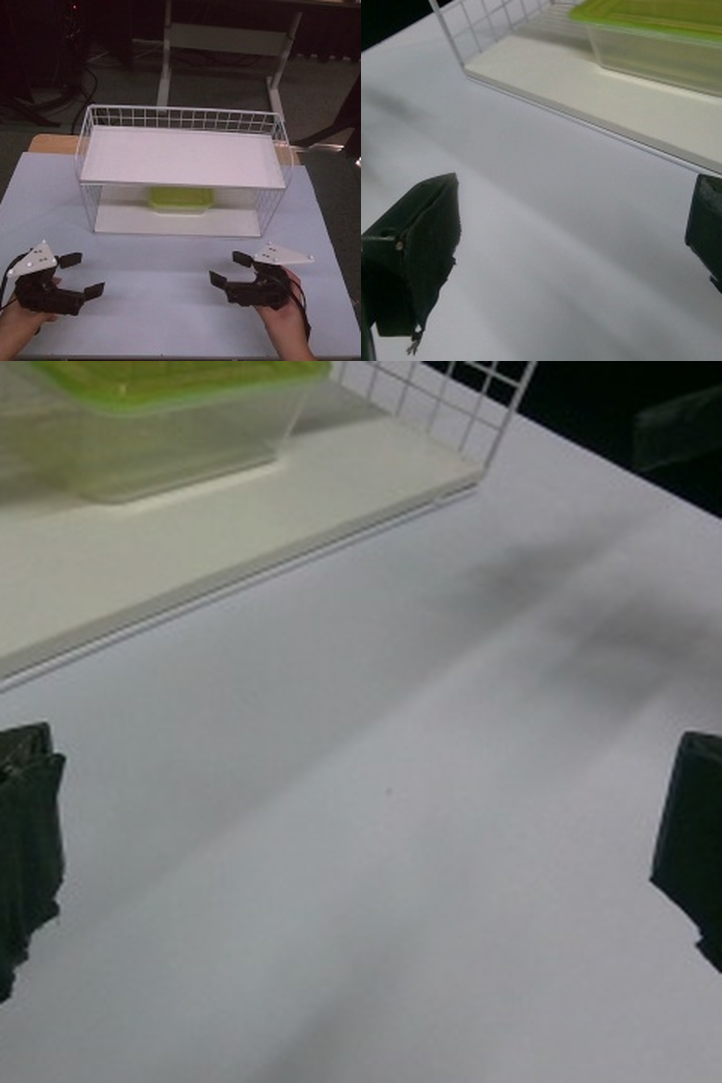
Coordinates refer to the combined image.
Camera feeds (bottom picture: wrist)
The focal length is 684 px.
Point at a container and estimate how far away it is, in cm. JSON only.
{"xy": [164, 422], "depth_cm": 27.8}
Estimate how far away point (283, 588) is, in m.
0.30
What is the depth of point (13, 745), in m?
0.09
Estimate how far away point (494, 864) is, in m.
0.22
